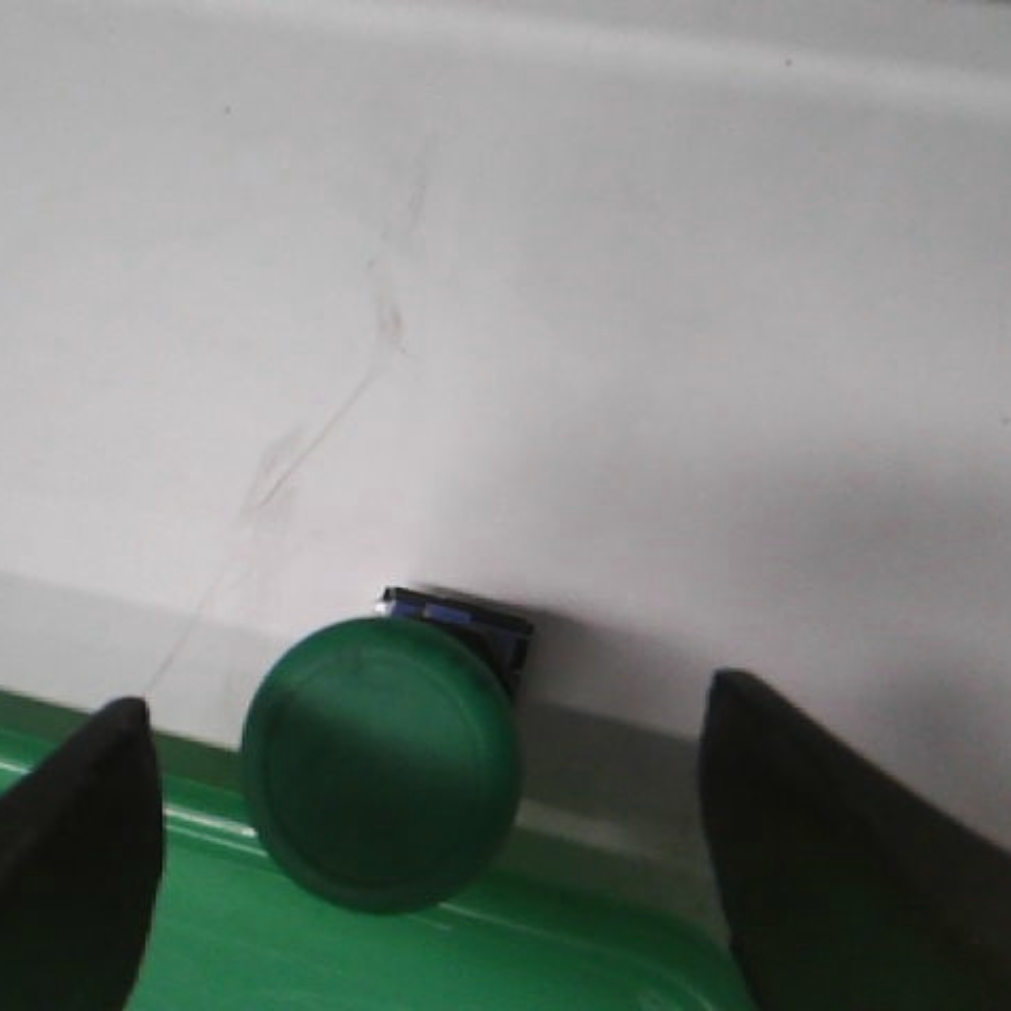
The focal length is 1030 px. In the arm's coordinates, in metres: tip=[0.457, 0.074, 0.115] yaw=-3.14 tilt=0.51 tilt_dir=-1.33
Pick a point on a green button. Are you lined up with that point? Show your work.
Green button: at (380, 748)
Spot straight below the gripper: (465, 744)
Error right in the image ≈ -0.011 m
Error up in the image ≈ 0.000 m
Image right, in the arm's axes = (cos(yaw), sin(yaw)) = (cos(-3.14), sin(-3.14)) = (-1.000, -0.002)
Image up, in the arm's axes = (-sin(yaw), cos(yaw)) = (0.002, -1.000)
Move = error right × image right + error up × image up = -0.011 × (-1.000, -0.002) + 0.000 × (0.002, -1.000) = (0.011, 0.000) m
Target = tip + move = (0.457, 0.074) + (0.011, 0.000) = (0.468, 0.074) m
Distance to move = √(0.011² + 0.000²) = 0.011 m
Lined up (within 0.02 m)? 0.011 < 0.02, so yes
